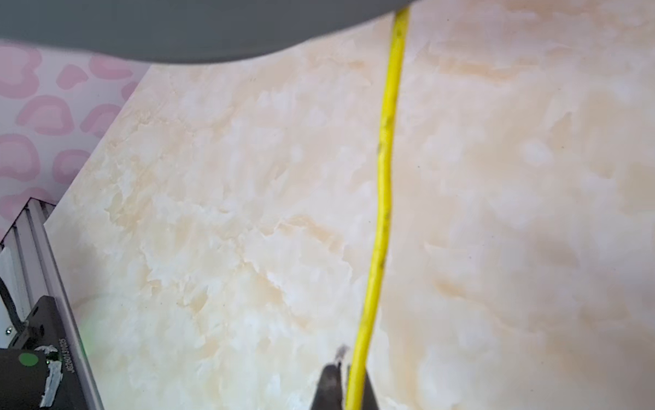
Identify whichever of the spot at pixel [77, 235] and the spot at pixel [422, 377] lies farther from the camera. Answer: spot at pixel [77, 235]
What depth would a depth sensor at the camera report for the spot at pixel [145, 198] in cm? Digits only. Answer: 40.1
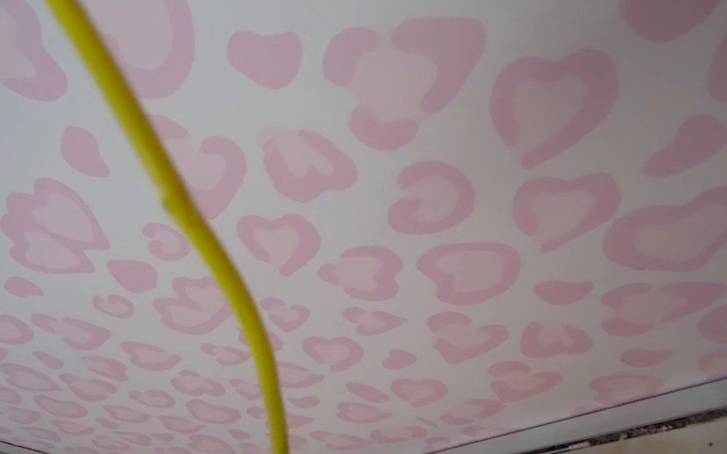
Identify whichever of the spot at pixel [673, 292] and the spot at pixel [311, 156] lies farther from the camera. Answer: spot at pixel [673, 292]
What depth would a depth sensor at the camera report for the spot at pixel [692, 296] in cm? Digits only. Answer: 37.6
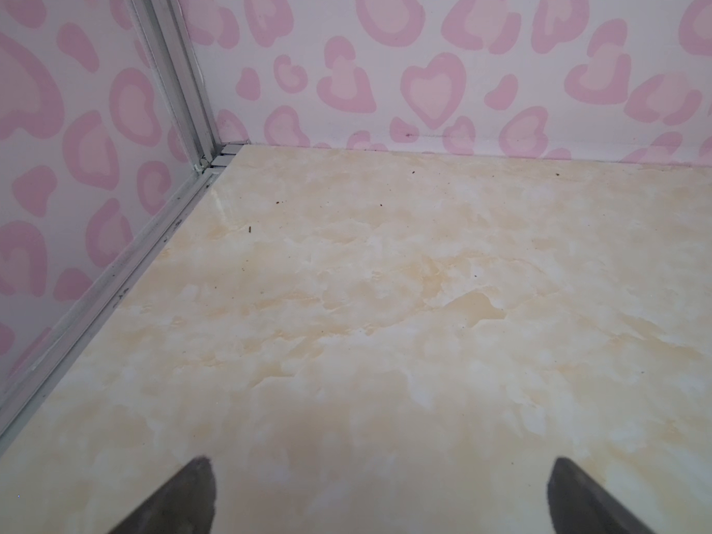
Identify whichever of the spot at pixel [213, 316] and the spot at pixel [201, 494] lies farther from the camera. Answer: spot at pixel [213, 316]
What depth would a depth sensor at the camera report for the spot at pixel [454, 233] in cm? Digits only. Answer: 30.8
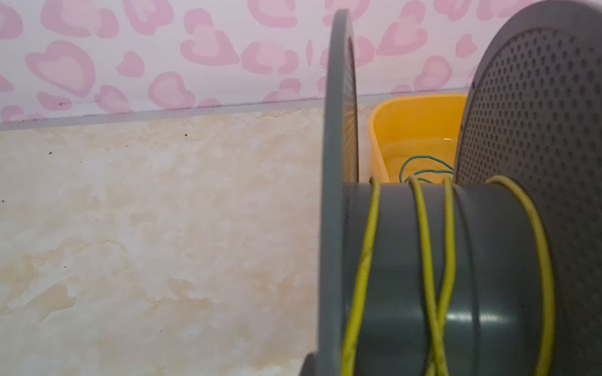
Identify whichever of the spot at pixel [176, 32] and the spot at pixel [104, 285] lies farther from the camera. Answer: spot at pixel [176, 32]
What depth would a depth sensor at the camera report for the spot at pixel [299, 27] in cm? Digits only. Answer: 46.1
